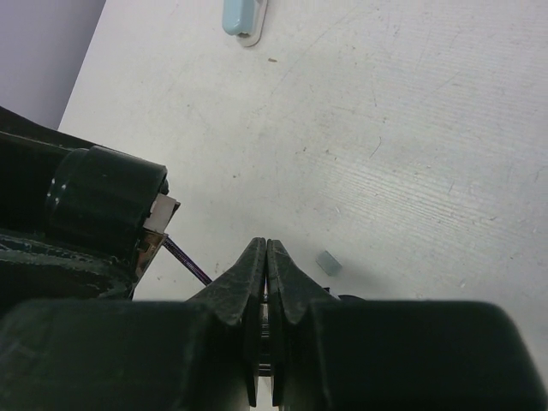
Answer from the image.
closer one (the point at (495, 216), the point at (260, 57)): The point at (495, 216)
the point at (259, 26) depth from viewpoint: 37 centimeters
shallower of the point at (226, 48) and the point at (485, 44): The point at (485, 44)
camera depth of the point at (229, 62): 39 centimeters
camera-to-point at (379, 235) distance: 28 centimeters
